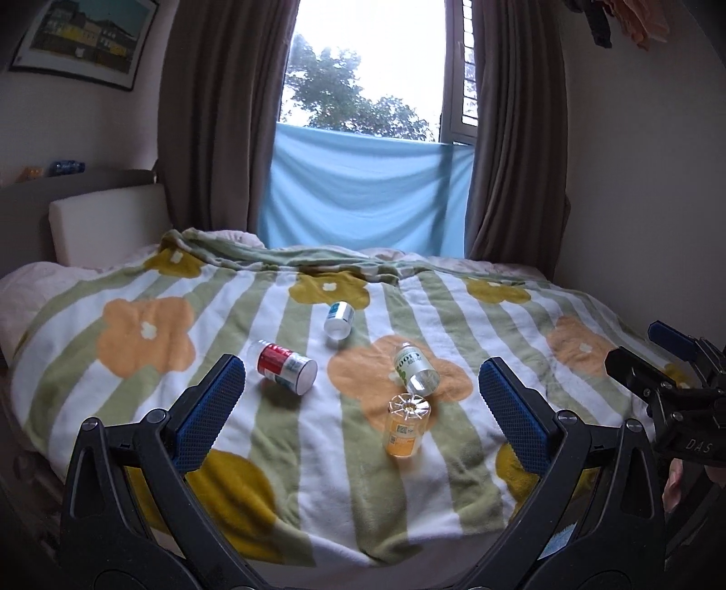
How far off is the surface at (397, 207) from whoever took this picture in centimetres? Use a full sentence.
The distance between the camera and the surface at (397, 207) comes out to 143.4 cm.
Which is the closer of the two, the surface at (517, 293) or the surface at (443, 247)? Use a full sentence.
Of the surface at (517, 293) and the surface at (443, 247), the one in front from the camera's view is the surface at (517, 293).
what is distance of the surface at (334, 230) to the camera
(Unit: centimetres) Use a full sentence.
The distance between the camera and the surface at (334, 230) comes out to 142.8 cm.
